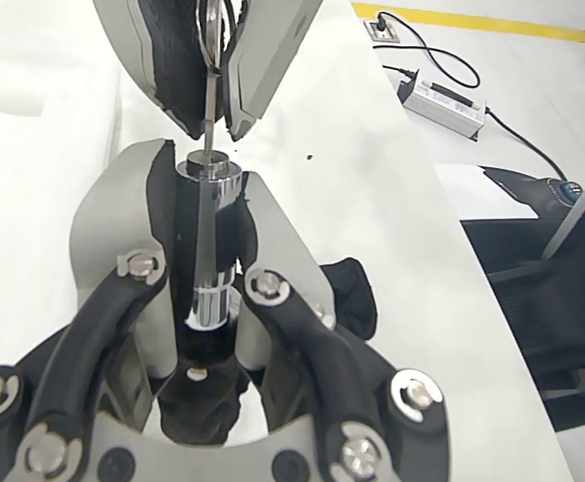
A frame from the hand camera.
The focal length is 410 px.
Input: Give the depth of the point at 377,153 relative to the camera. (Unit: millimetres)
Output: 396 millimetres
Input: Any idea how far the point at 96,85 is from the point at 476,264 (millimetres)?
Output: 336 millimetres
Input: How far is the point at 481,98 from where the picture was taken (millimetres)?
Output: 1575 millimetres
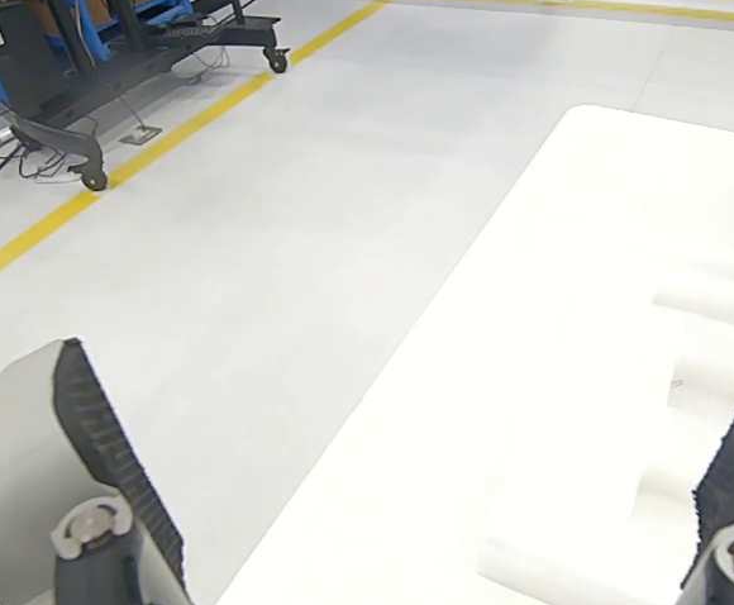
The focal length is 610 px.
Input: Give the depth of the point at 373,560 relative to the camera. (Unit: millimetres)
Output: 336 millimetres
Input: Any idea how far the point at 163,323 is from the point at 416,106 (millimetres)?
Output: 1246 millimetres
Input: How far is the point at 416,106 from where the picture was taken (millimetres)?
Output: 2226 millimetres
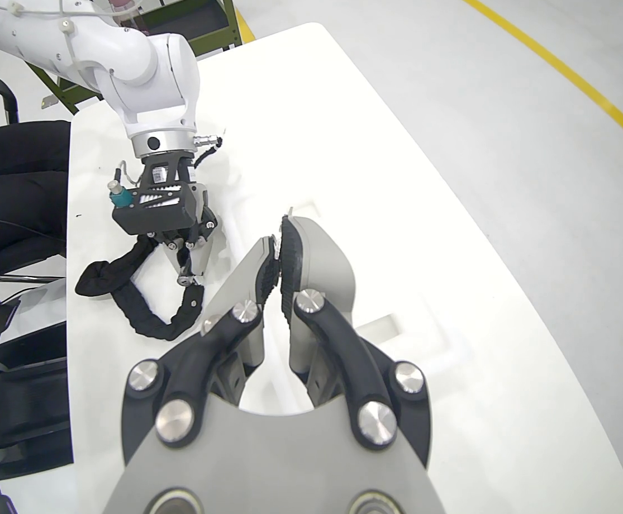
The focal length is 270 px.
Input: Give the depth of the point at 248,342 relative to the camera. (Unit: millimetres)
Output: 85 millimetres
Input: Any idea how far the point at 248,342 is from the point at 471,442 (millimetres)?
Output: 336 millimetres
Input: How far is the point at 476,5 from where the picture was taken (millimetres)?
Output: 1534 millimetres
